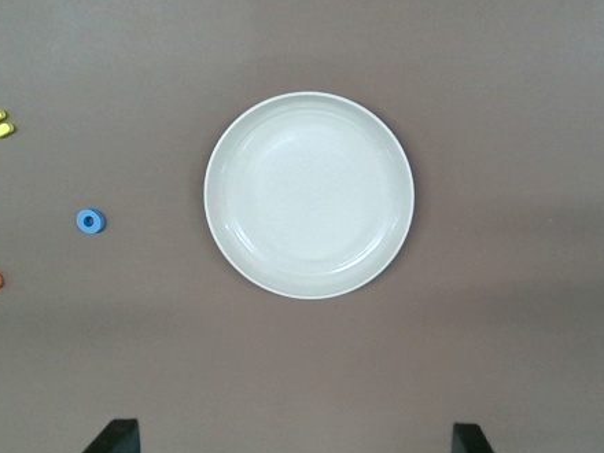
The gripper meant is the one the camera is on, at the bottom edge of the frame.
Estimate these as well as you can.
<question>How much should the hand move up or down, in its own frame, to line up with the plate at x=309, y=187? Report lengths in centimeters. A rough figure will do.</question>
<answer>7 centimetres up.</answer>
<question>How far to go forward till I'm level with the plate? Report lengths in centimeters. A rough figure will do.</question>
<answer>36 centimetres.</answer>
